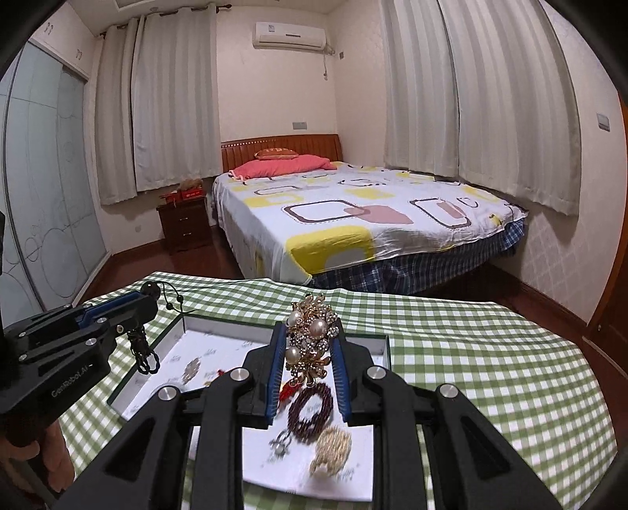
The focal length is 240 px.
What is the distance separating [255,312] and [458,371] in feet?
1.106

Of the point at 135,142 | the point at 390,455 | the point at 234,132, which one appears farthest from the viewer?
the point at 234,132

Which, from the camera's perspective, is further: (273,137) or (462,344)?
(273,137)

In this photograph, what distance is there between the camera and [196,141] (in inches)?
76.33

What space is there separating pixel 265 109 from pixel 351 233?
238.0 cm

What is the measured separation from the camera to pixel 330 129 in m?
2.555

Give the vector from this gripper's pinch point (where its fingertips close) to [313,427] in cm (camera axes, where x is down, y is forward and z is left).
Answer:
(12.9, 8.4, -0.7)

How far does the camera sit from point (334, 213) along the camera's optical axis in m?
0.703

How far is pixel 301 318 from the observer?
4.81 inches

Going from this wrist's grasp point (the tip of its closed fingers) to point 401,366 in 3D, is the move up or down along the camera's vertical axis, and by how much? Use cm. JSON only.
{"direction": "down", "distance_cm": 9.3}

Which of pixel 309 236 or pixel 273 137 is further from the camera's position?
pixel 273 137

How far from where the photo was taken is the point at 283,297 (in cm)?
47.0

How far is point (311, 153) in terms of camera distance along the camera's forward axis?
8.272 feet

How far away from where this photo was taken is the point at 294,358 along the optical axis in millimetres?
112

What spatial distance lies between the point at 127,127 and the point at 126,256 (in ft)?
4.426

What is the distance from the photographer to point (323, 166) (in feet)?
6.887

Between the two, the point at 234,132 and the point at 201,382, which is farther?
the point at 234,132

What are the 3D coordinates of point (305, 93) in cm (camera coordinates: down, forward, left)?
(-204.4, 224.7, 0.1)

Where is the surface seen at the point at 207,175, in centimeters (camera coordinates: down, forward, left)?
(-92.7, 211.4, 97.2)

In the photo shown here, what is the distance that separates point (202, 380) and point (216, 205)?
1981mm

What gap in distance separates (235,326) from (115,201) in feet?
7.933

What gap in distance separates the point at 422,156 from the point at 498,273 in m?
1.020

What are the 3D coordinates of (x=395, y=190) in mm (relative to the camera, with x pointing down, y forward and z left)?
(-378, 1056, -431)

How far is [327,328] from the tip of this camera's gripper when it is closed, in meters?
0.018

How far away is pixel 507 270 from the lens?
1.176m

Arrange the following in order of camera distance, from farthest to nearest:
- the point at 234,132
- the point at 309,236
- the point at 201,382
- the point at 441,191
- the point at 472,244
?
the point at 234,132 > the point at 441,191 > the point at 472,244 > the point at 309,236 > the point at 201,382

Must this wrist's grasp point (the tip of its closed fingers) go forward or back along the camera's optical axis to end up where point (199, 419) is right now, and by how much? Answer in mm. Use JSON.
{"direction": "back", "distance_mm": 69}
